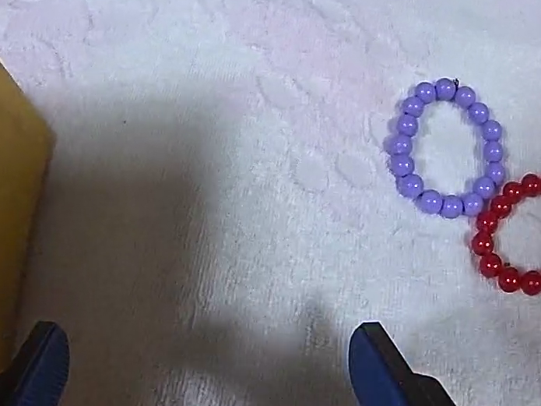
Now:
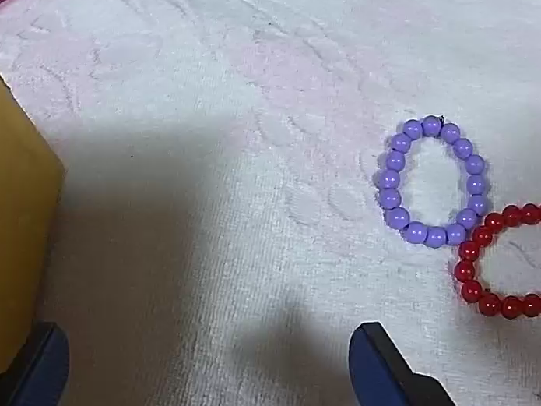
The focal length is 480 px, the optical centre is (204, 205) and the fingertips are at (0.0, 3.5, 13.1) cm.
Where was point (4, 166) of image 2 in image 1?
out of view
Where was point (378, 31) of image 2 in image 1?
out of view
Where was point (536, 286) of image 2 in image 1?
out of view
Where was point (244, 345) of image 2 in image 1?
[246, 322]
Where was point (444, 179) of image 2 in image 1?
[459, 145]
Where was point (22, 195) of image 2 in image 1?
[4, 164]
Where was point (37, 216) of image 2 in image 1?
[21, 186]
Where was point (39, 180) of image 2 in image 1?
[24, 148]
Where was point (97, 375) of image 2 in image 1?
[86, 355]
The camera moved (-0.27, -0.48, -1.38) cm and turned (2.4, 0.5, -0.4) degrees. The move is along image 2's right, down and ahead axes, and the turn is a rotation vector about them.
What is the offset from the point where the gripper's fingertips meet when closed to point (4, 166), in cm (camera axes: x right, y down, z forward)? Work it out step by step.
Same point in image 1: out of view, so can't triangulate
Estimated depth ≈ 15.6 cm
Right of the camera ≈ -6.9 cm
Down from the camera ≈ -1.4 cm
Offset = (right, down, depth) − fingertips = (-6.9, -1.4, 15.6) − (0.0, 3.5, 13.1) = (-6.9, -4.9, 2.5) cm
Is that point where the fingertips would close? no
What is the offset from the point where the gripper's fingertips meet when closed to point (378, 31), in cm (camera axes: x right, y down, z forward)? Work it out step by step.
Same point in image 1: out of view, so can't triangulate
Estimated depth ≈ 24.6 cm
Right of the camera ≈ 9.8 cm
Down from the camera ≈ -9.9 cm
Offset = (right, down, depth) − fingertips = (9.8, -9.9, 24.6) − (0.0, 3.5, 13.1) = (9.8, -13.4, 11.5) cm
Is that point where the fingertips would close? no
